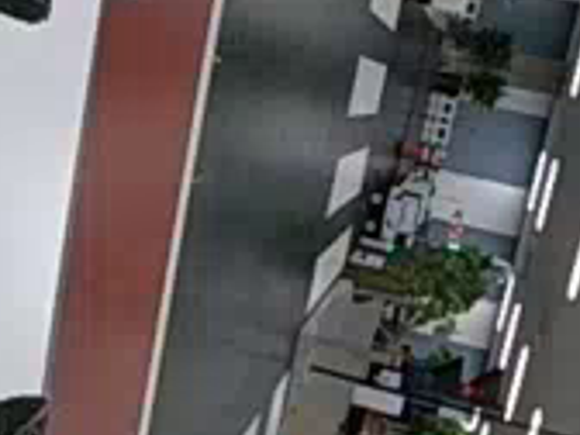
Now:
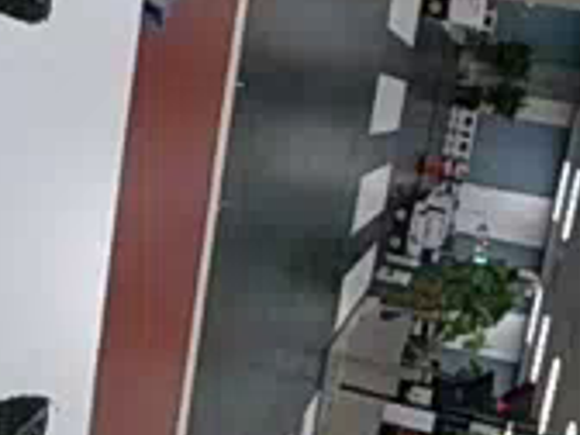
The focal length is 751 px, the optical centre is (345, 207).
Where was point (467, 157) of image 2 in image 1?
[445, 143]
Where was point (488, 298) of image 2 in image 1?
[460, 285]
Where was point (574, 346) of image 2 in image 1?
[544, 333]
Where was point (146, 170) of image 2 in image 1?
[119, 143]
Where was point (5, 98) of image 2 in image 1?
out of view
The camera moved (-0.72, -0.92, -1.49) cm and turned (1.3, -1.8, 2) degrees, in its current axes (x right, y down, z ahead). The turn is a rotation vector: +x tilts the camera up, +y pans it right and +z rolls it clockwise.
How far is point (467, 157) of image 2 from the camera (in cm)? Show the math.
Same point in image 1: (445, 143)
Lens distortion: small
Corrected for the turn = (445, 143) rotated by (-1.3, 1.8, -2) degrees = (467, 156)
Parallax in y = 156 - 157 = -1 px, too small to triangulate
Estimated depth ≈ 1334.4 cm
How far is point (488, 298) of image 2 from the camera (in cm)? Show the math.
Same point in image 1: (460, 285)
Lens distortion: small
Corrected for the turn = (460, 285) rotated by (-1.3, 1.8, -2) degrees = (488, 298)
Parallax in x = 488 - 488 = 0 px, too small to triangulate
Estimated depth ≈ 945.1 cm
